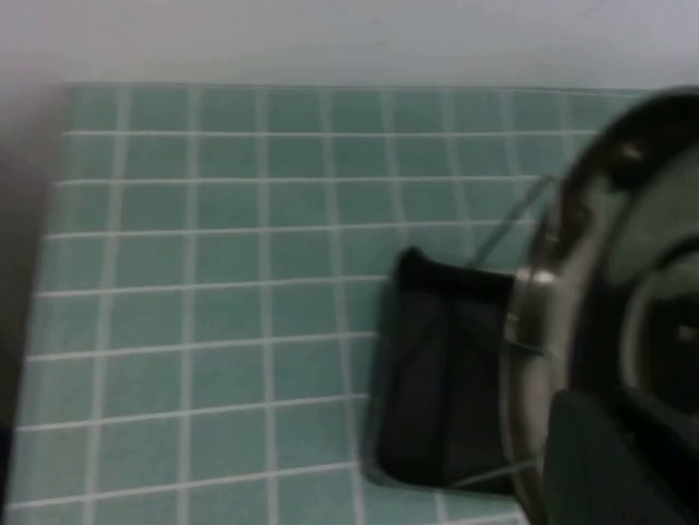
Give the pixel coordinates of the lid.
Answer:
(612, 273)

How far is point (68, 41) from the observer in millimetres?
470

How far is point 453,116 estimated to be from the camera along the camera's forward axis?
561mm

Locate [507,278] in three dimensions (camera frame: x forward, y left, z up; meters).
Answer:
(0.469, -0.115, -0.005)

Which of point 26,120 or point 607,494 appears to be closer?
point 607,494

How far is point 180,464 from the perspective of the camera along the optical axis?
383 mm

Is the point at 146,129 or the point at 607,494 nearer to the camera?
the point at 607,494

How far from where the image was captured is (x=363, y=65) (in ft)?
1.754

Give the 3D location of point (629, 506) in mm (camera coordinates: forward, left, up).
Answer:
(76, -32, -27)

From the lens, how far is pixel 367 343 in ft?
1.451

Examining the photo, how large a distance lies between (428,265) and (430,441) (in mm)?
118

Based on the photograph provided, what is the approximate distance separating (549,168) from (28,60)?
0.410 metres

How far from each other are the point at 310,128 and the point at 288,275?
13.6cm

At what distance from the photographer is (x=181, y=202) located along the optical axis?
0.472 m

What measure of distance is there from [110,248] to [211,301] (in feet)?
0.252

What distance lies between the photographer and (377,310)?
1.495 feet

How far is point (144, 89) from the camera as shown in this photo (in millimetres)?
516
